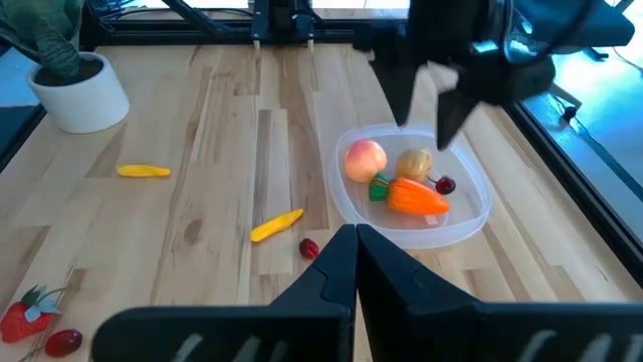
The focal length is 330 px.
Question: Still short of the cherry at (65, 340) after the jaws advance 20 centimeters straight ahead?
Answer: No.

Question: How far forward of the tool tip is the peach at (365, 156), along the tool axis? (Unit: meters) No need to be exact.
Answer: 0.29

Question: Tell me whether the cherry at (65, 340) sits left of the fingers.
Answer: Yes.

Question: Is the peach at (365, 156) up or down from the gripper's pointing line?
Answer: down

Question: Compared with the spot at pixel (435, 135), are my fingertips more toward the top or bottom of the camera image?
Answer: Bottom.

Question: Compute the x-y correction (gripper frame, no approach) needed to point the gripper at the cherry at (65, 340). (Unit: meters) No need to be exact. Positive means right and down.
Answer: (-0.23, 0.16)

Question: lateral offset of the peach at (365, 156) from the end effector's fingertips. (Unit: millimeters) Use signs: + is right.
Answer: 36

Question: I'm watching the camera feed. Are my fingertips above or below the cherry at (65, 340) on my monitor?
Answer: Above.

